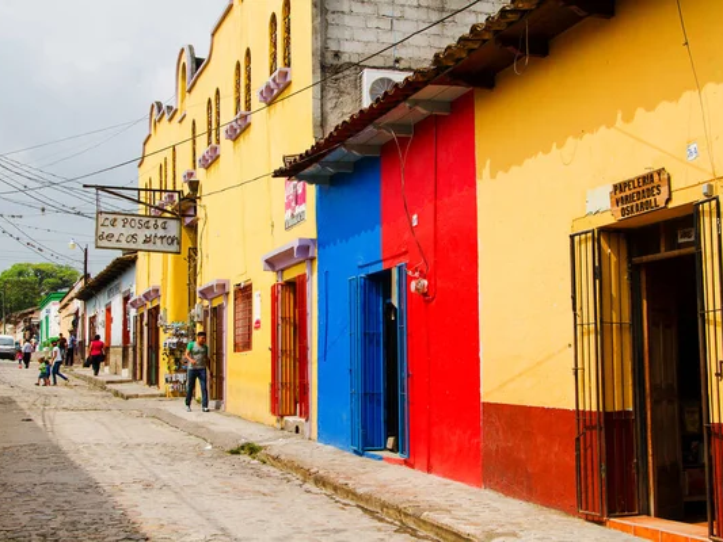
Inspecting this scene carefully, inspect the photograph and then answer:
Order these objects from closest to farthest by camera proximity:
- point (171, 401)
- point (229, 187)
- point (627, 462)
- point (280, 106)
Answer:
point (627, 462)
point (280, 106)
point (229, 187)
point (171, 401)

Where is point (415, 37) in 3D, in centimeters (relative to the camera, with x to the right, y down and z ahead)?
(83, -359, 1522)

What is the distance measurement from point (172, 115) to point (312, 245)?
14043mm

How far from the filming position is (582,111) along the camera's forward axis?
7.95 metres

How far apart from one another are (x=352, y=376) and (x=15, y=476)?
13.9 ft

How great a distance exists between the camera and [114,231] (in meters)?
22.0

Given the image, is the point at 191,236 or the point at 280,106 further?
the point at 191,236

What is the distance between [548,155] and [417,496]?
3.34m

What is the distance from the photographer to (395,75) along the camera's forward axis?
14943 mm

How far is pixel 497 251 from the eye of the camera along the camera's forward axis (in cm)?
925

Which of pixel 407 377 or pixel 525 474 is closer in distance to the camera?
pixel 525 474

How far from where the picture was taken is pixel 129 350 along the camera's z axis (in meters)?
35.2

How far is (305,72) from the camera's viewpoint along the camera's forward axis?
14785 mm

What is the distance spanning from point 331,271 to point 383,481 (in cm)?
433

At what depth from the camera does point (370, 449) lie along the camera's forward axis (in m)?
12.6

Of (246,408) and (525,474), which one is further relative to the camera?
(246,408)

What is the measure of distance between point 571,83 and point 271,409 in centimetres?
978

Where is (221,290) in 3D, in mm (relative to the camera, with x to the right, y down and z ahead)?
(-2878, 405, 20452)

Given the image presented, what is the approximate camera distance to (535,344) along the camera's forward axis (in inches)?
338

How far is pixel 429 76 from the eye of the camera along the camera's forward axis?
9239 millimetres

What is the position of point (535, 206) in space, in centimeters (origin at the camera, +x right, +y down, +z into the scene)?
(151, -56, 859)

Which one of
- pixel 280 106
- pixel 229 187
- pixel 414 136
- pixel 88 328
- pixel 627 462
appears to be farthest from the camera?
pixel 88 328

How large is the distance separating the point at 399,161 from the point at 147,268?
20973 mm
